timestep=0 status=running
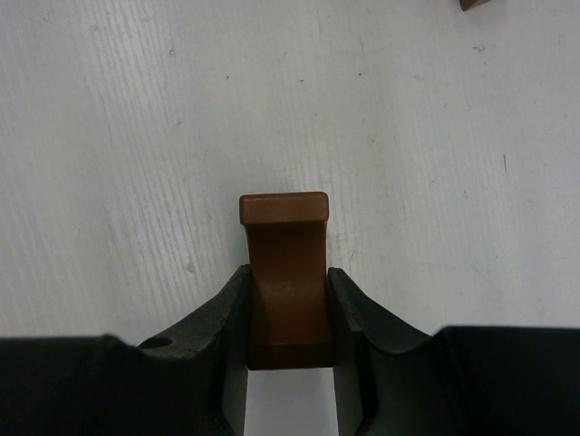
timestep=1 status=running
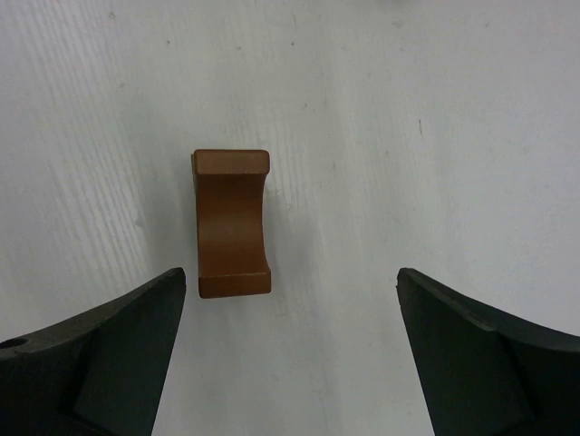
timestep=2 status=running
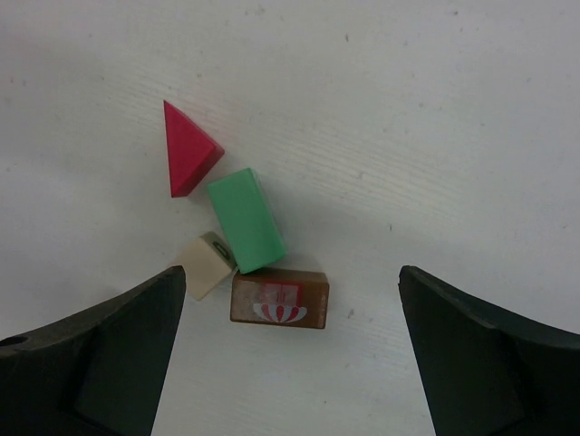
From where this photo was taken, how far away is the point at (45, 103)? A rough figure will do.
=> 23 cm.
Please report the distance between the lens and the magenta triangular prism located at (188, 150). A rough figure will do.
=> 21 cm.
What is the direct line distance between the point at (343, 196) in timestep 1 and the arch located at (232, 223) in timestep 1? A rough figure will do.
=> 8 cm.
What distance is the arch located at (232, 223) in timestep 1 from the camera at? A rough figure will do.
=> 15 cm.
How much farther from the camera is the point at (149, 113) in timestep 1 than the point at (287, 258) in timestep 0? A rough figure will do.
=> 5 cm.
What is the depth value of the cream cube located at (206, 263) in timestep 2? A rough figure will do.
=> 21 cm.
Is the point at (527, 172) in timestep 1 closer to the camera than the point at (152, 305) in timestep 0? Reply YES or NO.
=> NO.
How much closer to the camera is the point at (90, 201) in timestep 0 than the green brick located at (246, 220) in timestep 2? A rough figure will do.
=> 5 cm.
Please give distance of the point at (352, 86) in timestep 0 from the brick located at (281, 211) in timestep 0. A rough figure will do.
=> 9 cm.
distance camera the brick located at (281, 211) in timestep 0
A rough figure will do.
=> 12 cm.
